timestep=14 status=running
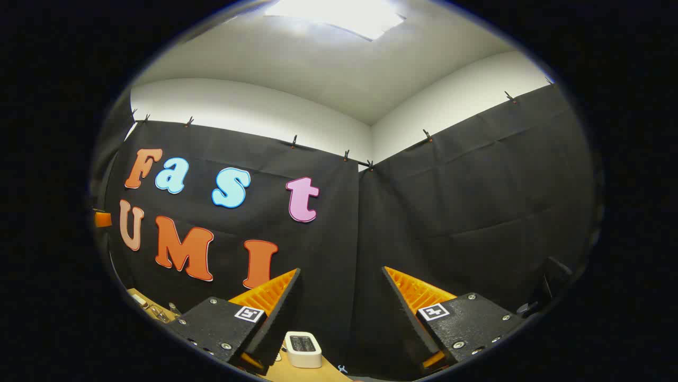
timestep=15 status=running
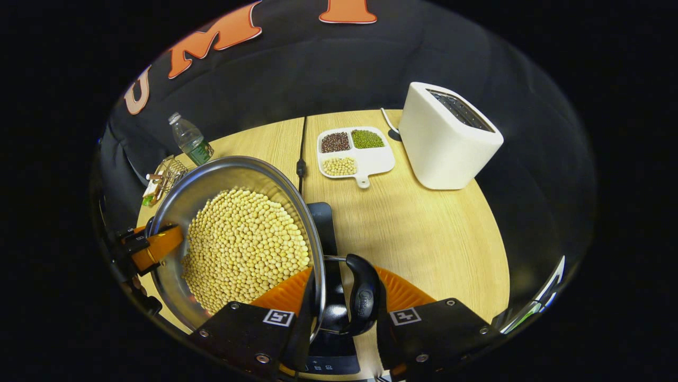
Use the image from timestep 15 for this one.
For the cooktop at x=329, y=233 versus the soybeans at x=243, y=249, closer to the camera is the soybeans.
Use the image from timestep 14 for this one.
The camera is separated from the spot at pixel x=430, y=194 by 740mm.
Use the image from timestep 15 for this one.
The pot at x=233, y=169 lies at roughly 170mm from the camera.
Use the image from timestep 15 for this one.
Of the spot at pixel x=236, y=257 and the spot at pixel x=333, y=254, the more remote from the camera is the spot at pixel x=333, y=254.
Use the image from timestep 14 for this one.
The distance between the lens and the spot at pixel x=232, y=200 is 694mm.
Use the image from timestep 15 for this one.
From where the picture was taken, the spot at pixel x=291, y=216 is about 184mm away.
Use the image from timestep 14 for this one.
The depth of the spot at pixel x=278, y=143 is 996mm.
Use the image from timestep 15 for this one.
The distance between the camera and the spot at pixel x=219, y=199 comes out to 199mm.
